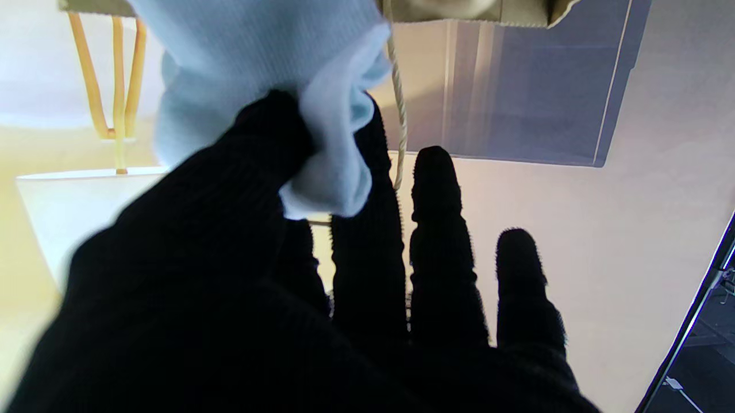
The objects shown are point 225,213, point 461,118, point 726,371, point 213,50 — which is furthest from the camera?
point 726,371

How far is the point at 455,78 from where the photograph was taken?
393 millimetres

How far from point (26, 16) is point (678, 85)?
837mm

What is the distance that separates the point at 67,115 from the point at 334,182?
20.47 inches

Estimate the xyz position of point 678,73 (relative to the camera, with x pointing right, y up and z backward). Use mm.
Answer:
(394, 168, -383)

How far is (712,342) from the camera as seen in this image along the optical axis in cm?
54.2

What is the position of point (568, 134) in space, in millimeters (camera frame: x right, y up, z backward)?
(270, 97, -417)

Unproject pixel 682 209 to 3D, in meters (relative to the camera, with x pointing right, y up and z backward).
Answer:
(0.461, -0.005, -0.447)

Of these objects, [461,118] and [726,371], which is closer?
[461,118]

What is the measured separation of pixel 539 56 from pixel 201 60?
1.346 ft

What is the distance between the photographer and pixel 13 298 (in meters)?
0.458

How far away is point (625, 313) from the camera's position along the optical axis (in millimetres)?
514

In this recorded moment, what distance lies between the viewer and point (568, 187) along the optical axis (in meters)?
0.446

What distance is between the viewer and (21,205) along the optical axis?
429mm

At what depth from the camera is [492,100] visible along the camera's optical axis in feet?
1.316

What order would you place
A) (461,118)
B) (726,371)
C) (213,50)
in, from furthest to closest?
(726,371), (461,118), (213,50)

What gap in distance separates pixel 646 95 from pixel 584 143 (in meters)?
0.092

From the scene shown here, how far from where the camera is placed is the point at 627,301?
1.656 ft

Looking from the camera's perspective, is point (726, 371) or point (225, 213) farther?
point (726, 371)

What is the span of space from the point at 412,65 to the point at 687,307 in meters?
0.588

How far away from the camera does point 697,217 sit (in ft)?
1.478

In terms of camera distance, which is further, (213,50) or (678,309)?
(678,309)

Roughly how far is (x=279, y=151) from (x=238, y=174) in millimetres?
16
